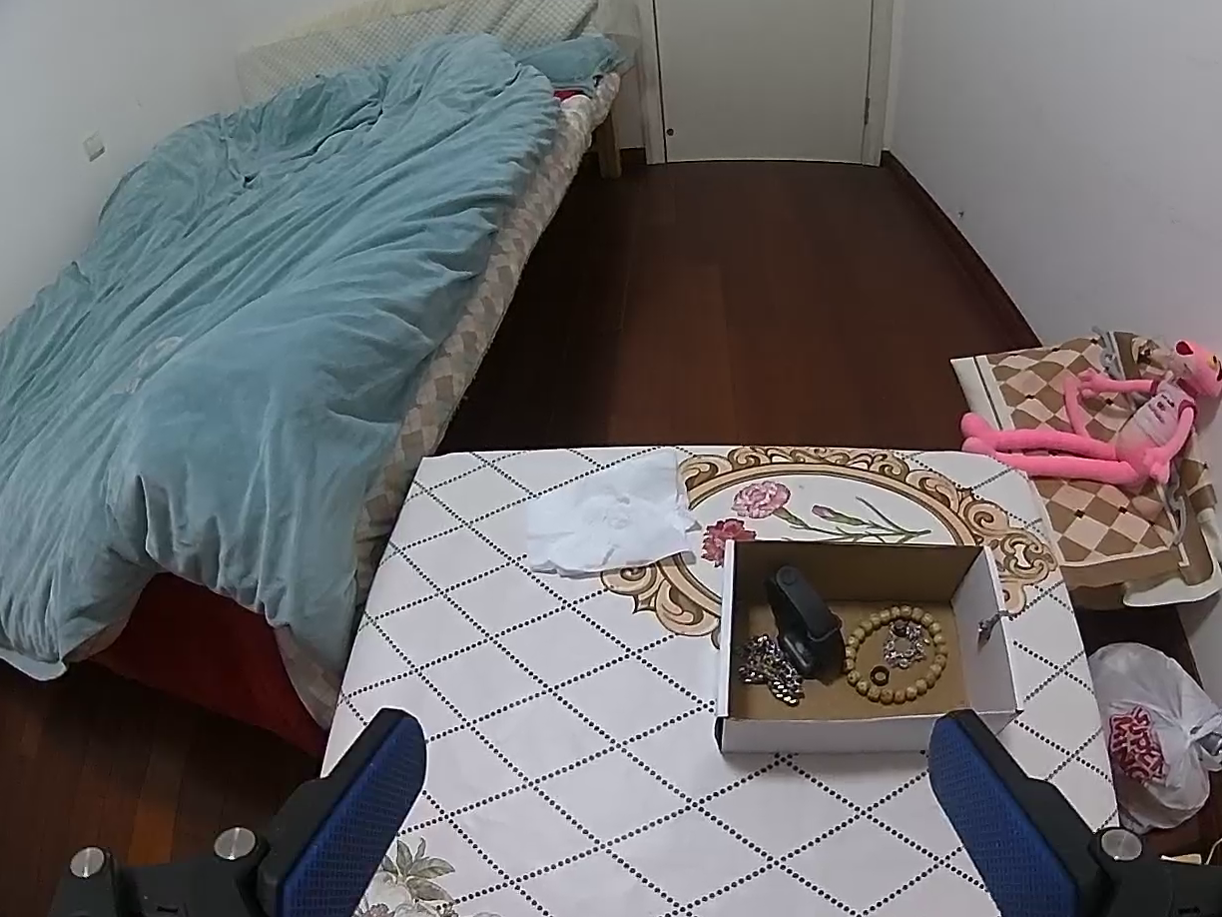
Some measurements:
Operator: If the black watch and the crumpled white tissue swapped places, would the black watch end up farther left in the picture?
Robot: yes
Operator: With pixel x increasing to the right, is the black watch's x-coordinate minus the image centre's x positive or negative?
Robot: positive
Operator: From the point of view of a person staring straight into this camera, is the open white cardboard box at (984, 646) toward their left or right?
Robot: left
